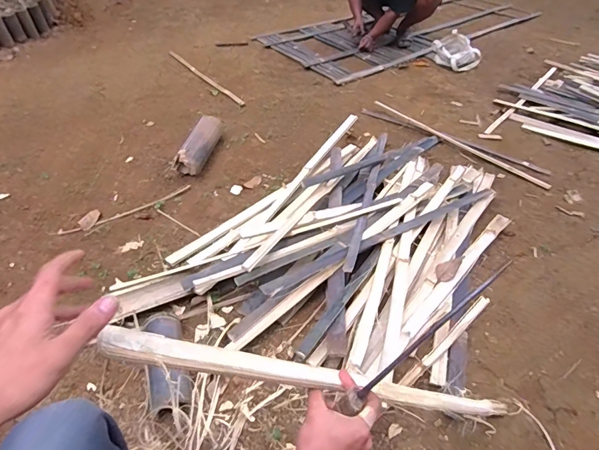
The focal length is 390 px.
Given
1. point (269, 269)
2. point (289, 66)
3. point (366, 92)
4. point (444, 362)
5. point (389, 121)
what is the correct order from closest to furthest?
point (444, 362)
point (269, 269)
point (389, 121)
point (366, 92)
point (289, 66)

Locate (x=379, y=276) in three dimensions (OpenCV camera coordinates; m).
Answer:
(0.220, 0.142, 1.065)

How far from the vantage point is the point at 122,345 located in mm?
340

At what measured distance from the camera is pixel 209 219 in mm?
1349

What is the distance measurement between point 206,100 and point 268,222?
3.109 ft

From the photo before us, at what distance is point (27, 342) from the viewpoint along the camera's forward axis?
0.286 meters

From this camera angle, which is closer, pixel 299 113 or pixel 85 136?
pixel 85 136

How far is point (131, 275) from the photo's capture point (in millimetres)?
1153

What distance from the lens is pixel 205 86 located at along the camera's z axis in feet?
6.716

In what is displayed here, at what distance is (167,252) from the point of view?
122.6 cm

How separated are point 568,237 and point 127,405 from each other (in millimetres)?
1386

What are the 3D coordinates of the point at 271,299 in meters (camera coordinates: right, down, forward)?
(-0.075, 0.198, 1.023)

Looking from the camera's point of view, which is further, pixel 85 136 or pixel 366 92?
pixel 366 92

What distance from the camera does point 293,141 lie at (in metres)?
1.723

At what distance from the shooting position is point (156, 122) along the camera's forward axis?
1791 mm

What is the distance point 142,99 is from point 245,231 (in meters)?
1.118

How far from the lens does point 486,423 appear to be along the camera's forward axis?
852 millimetres

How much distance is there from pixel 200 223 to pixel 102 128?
78.3 centimetres

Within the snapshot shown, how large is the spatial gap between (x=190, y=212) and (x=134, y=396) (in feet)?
2.151

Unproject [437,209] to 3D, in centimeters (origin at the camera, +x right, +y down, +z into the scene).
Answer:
(45.4, -5.1, 127.4)

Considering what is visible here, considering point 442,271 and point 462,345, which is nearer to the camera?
point 462,345

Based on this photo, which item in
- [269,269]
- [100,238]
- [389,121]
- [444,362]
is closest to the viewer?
[444,362]

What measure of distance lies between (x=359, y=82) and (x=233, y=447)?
1.966 m
